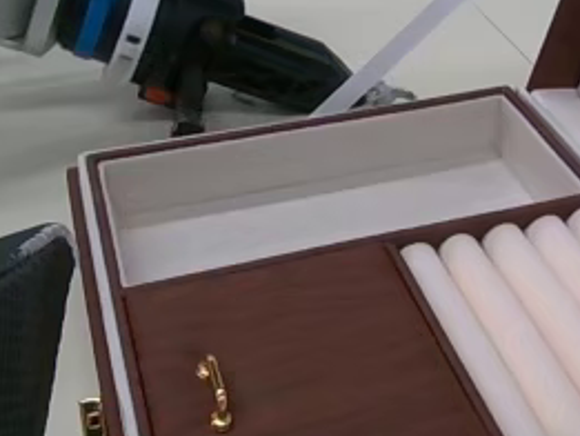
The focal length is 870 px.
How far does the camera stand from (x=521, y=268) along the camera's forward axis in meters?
0.242

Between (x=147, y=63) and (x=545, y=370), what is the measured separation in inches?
8.15

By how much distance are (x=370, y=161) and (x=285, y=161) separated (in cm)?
3.1

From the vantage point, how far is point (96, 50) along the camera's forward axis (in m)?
0.350

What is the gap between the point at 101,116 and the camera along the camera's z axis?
1.290 ft

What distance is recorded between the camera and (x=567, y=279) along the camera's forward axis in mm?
241

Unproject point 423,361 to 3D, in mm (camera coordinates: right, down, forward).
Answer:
(33, 35, 212)

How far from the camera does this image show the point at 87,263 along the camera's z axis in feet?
0.816

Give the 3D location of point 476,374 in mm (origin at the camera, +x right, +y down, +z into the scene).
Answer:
(45, 38, 211)

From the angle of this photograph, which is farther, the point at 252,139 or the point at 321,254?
the point at 252,139

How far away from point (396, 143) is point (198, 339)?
0.118 meters

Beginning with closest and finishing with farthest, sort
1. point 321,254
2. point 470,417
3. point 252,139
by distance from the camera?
1. point 470,417
2. point 321,254
3. point 252,139

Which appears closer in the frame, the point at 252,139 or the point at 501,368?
the point at 501,368

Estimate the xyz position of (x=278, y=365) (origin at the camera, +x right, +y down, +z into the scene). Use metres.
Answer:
(-0.003, 0.036, 0.210)

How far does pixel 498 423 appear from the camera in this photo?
200 millimetres

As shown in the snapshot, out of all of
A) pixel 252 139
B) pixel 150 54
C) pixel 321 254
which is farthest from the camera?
pixel 150 54

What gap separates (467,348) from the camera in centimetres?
21.6

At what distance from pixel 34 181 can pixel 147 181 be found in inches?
3.70

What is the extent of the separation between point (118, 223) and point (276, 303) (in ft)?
0.269

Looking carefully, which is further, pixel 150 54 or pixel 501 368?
pixel 150 54

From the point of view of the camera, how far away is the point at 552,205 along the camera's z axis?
25.8 cm

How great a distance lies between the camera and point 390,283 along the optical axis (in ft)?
0.765

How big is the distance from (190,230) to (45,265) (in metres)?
0.204
